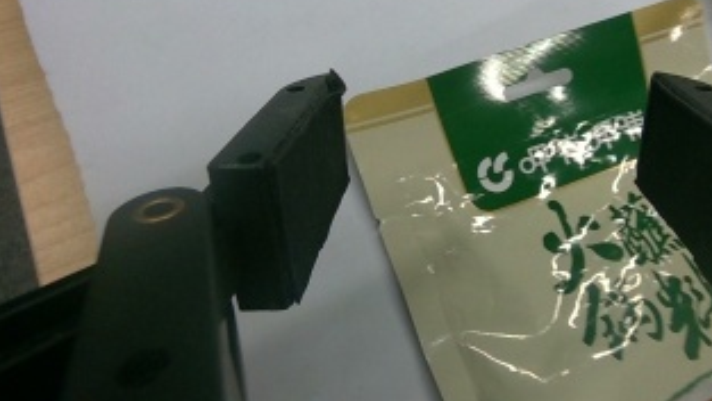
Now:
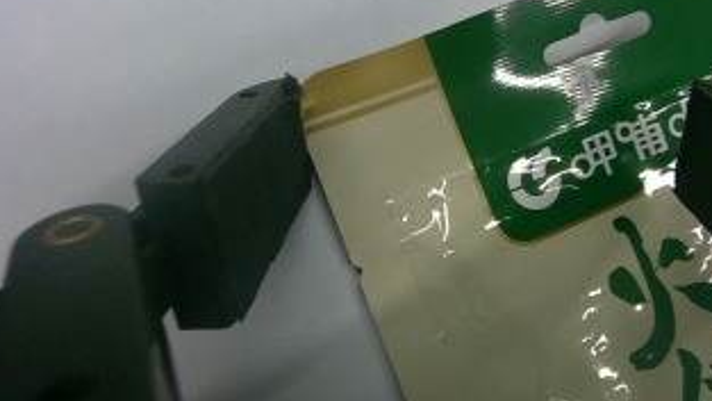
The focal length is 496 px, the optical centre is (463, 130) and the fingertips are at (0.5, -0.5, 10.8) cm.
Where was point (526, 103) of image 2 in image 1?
[493, 122]
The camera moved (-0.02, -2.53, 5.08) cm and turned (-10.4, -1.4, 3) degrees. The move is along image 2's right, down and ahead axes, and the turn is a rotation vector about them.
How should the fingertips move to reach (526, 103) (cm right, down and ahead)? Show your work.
Same point in image 1: (493, 122)
Lens distortion: small
Without the rotation = (493, 122) rotated by (10.4, 1.4, -3) degrees = (503, 29)
Disparity in y = 29 − 103 = -74 px
Pixels from centre = 29 − 130 = -101 px
Depth = (focal length × move down − pixels from centre × move ahead) ÷ disparity = (496 × (-2.53) − (-101) × 5.08) ÷ (-74) = (-1254.88 − (-513.08)) ÷ (-74) = -741.8 ÷ (-74) = 10.0 cm
Right of the camera = (x − centre x) × depth ÷ focal length = (526 − 463) × 10.0 ÷ 496 = 1.3 cm
Down from the camera = (y − centre y) × depth ÷ focal length = (103 − 130) × 10.0 ÷ 496 = -0.5 cm
From the fingertips = (right, down, depth) − fingertips = (1.3, -0.5, 10.0) − (0.5, -0.5, 10.8) = (0.8, 0.0, -0.8) cm
Would closing now pinch that exact spot? yes
